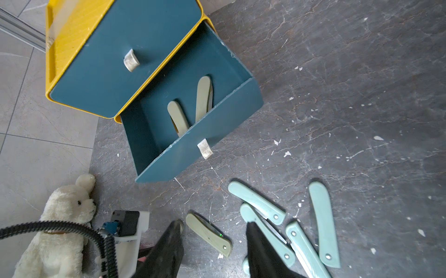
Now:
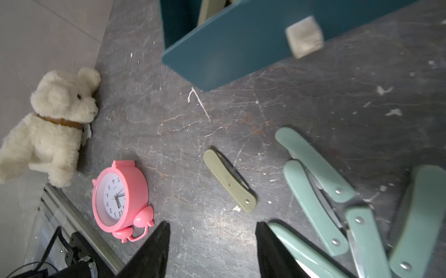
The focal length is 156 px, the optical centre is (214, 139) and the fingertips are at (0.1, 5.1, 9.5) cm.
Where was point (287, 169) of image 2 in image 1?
[242, 211]
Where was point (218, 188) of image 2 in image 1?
[203, 244]
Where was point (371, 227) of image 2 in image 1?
[301, 236]
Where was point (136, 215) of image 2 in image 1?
out of view
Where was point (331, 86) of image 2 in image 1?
[250, 146]
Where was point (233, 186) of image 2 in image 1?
[212, 238]
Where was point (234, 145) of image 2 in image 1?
[205, 204]
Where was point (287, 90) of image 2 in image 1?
[227, 155]
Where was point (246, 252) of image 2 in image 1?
out of view
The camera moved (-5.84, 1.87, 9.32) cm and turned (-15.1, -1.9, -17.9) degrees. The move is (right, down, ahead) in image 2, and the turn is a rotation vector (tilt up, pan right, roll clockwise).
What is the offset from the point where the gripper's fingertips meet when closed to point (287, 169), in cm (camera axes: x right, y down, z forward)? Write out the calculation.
Match in image 1: (242, 211)
Lens distortion: small
Corrected for the turn = (242, 211) rotated by (15.1, 1.9, 17.9) degrees = (229, 172)
Disparity in x = 229 − 287 = -58 px
Pixels from centre = 229 − 214 = 15 px
Depth = (focal length × move right − pixels from centre × move ahead) ÷ disparity = (156 × (-5.84) − 15 × 9.32) ÷ (-58) = (-911.04 − 139.8) ÷ (-58) = -1050.84 ÷ (-58) = 18.1 cm
Right of the camera ≈ 8.4 cm
Down from the camera ≈ 3.2 cm
From the fingertips = (right, down, depth) − fingertips = (8.4, 3.2, 18.1) − (0.1, 5.1, 9.5) = (8.3, -1.9, 8.6) cm
Between the fingers? no
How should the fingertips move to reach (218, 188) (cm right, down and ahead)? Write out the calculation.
Match in image 1: (203, 244)
Lens distortion: small, but non-square pixels can throw off triangulation
Depth ≈ 23.1 cm
Right of the camera ≈ 0.5 cm
Down from the camera ≈ 6.8 cm
From the fingertips = (right, down, depth) − fingertips = (0.5, 6.8, 23.1) − (0.1, 5.1, 9.5) = (0.4, 1.7, 13.6) cm
Between the fingers? no
